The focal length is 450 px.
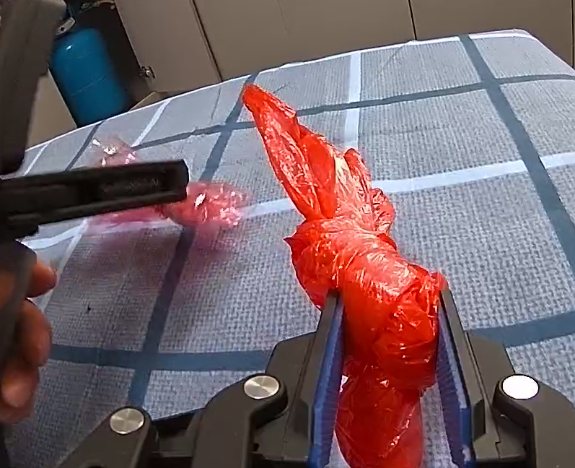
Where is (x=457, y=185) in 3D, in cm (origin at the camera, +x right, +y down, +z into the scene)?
(9.1, -2.5, 22.6)

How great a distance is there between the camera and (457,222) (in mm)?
208

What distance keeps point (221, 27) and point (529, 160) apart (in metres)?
1.46

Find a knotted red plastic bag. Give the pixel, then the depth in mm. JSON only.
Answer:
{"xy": [376, 291], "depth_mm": 113}

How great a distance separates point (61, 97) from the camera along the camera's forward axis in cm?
156.3

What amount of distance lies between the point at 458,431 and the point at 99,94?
2.02 meters

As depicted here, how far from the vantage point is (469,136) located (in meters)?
0.25

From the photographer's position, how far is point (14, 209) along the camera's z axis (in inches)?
5.63

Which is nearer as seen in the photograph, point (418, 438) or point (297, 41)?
point (418, 438)

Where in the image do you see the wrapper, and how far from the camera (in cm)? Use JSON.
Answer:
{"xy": [211, 204], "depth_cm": 25.4}

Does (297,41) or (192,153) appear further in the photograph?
(297,41)

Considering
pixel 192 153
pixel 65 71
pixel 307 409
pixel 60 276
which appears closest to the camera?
pixel 307 409

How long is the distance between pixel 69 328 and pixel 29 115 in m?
0.14

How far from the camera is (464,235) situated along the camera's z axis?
0.20m

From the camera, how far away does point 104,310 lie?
0.25 meters

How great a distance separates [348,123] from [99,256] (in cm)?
19.8

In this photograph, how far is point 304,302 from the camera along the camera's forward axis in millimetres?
207

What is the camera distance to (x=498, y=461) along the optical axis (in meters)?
0.06

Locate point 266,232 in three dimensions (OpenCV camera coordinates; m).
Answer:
(-0.012, -0.001, 0.252)
